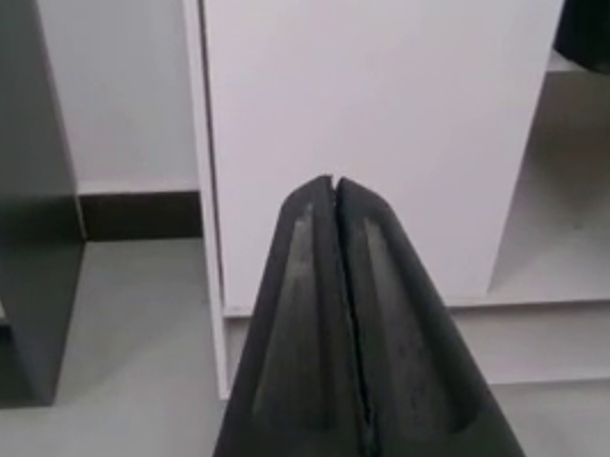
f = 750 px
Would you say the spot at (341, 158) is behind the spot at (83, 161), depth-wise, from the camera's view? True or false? False.
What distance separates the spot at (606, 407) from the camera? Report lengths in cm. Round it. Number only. 86
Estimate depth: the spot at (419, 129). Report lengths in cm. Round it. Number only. 63
